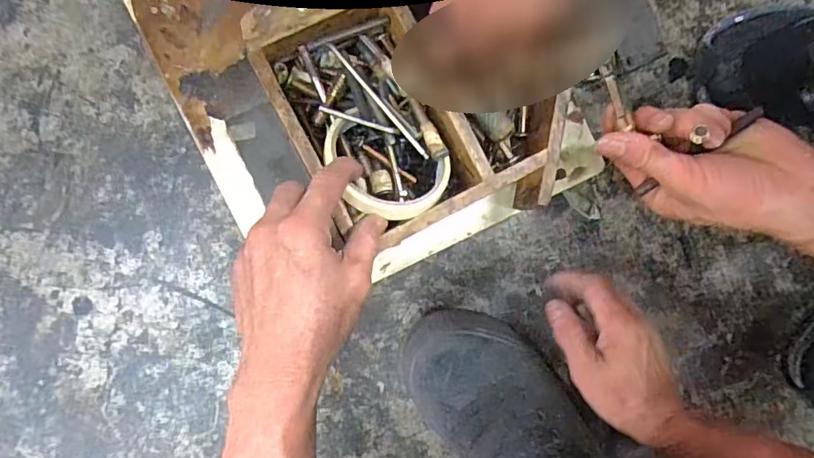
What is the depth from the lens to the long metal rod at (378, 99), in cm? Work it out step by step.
Edge pixels: (328, 43), (429, 158)
Actual size across the line of sight ≈ 10.7 cm
Size in pixels = √((429 − 328)² + (158 − 43)²) = 153 px
Focal length ≈ 530 px
Depth = focal length × actual size / size in pixels = 530 × 10.7 / 153 = 37.1 cm
